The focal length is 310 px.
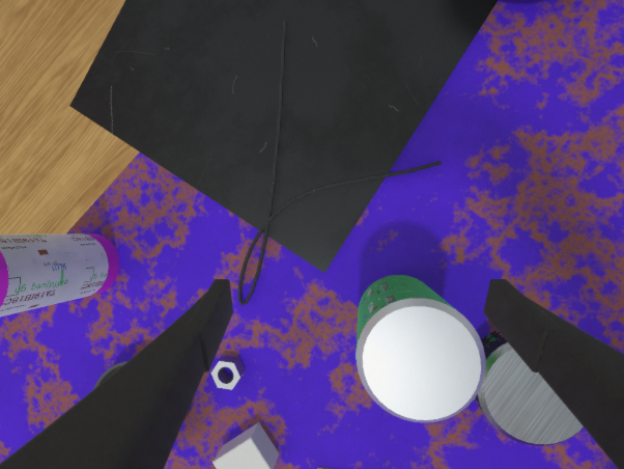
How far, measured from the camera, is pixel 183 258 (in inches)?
12.73

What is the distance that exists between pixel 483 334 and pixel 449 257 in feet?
0.24

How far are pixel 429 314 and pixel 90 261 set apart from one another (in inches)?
11.95

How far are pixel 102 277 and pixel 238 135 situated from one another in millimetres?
197

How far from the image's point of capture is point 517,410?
0.24 metres

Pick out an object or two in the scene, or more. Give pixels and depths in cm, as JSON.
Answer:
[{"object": "bottle", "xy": [44, 270], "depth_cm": 25.6}, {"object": "nut", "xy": [222, 375], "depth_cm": 31.2}, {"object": "can", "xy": [417, 351], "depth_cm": 18.2}, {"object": "block", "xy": [247, 457], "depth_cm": 28.8}]

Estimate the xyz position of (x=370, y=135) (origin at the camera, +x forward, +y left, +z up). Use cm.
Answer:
(29.0, -5.4, 9.2)

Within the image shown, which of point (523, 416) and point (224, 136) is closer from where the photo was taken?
point (523, 416)

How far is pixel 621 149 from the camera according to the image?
0.26 metres

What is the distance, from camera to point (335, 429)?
0.986ft

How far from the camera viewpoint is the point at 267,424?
311 mm

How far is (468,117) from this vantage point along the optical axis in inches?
11.01

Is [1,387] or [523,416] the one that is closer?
[523,416]

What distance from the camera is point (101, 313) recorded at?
0.34 metres

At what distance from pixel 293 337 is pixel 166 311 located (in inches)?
5.37

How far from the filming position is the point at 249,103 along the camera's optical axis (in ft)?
1.01

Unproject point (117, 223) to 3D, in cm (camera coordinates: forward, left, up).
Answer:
(33.5, 20.6, 1.2)
